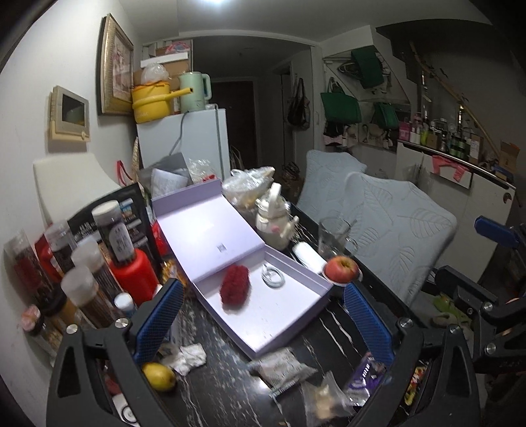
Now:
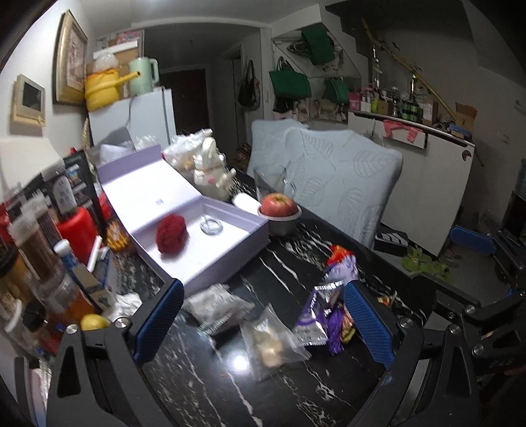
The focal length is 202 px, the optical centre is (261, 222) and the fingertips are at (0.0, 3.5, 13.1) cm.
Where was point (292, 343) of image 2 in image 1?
[343, 403]
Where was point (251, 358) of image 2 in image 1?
[308, 412]
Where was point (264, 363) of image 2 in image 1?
[317, 416]
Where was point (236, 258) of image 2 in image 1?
[301, 322]
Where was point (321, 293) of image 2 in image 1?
[372, 364]
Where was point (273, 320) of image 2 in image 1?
[332, 386]
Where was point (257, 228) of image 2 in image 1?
[323, 294]
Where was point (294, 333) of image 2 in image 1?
[346, 395]
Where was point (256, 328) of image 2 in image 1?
[318, 392]
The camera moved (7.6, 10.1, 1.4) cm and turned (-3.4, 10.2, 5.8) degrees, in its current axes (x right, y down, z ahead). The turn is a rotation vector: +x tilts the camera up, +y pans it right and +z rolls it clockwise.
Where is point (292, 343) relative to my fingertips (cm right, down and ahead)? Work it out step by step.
In image 1: (343, 403)
Lens distortion: too large to triangulate
Depth: about 21.4 cm
Right of the camera: about 3.8 cm
Down from the camera: about 14.9 cm
From the fingertips = (right, down, depth) - fingertips = (3.8, 14.9, 21.4) - (0.0, 3.5, 13.1) = (3.8, 11.4, 8.3) cm
Would the fingertips close on that exact spot? no
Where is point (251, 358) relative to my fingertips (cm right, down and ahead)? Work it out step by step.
In image 1: (308, 412)
Lens distortion: too large to triangulate
Depth: about 22.1 cm
Right of the camera: about -1.3 cm
Down from the camera: about 17.8 cm
From the fingertips = (right, down, depth) - fingertips = (-1.3, 17.8, 22.1) - (0.0, 3.5, 13.1) = (-1.3, 14.3, 9.0) cm
Would the fingertips close on that exact spot? no
